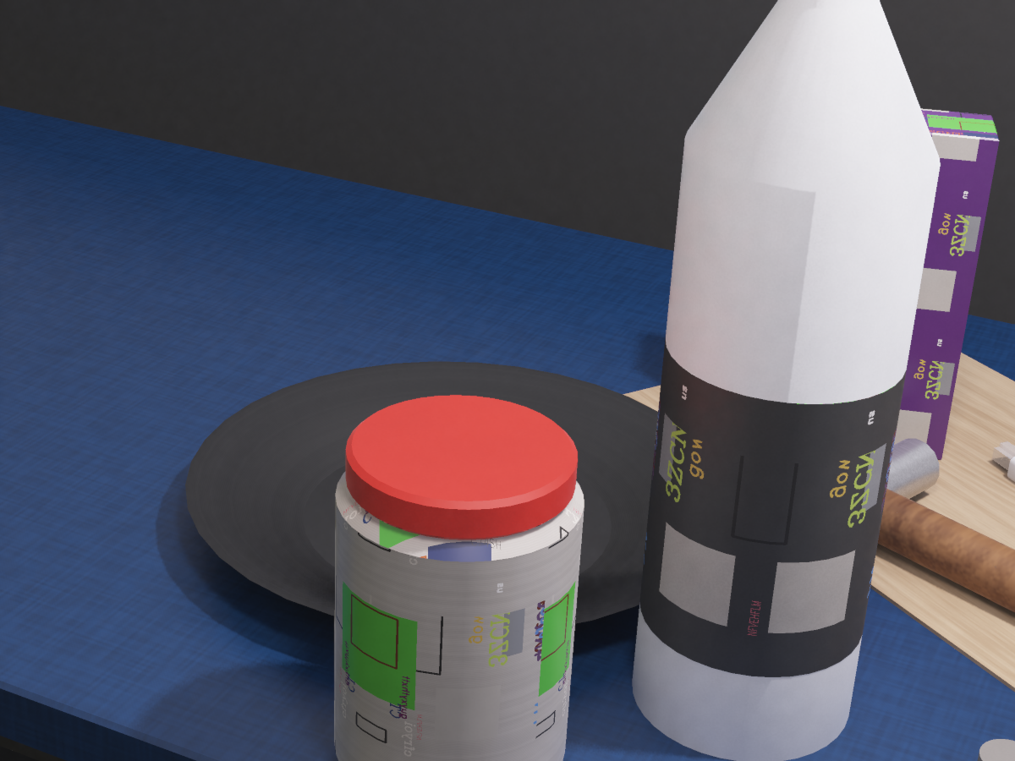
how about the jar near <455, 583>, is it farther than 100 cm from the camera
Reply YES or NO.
NO
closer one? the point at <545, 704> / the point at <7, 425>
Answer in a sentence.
Looking at the point at <545, 704> and the point at <7, 425>, the camera sits closer to the point at <545, 704>.
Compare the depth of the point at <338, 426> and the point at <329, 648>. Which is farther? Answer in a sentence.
Between the point at <338, 426> and the point at <329, 648>, the more distant from the lens is the point at <338, 426>.
